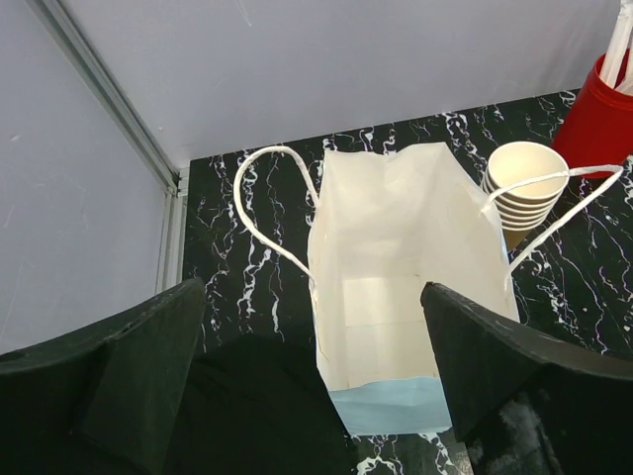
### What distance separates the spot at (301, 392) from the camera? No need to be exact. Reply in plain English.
0.45m.

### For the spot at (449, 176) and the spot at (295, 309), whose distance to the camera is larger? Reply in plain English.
That would be the spot at (295, 309).

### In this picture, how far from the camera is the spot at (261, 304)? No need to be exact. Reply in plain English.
About 0.57m from the camera.

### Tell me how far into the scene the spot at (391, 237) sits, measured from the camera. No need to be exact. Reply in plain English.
I'd say 0.47m.

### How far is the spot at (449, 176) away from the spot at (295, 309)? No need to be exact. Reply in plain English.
It comes to 0.31m.

